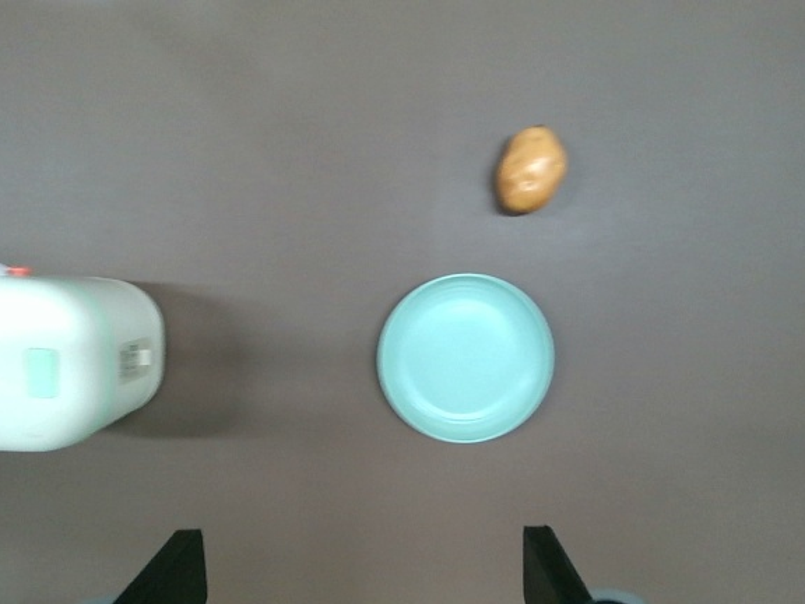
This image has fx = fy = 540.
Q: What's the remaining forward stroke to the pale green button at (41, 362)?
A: 31.6 centimeters
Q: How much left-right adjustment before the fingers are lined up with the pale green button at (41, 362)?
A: 31.2 centimeters left
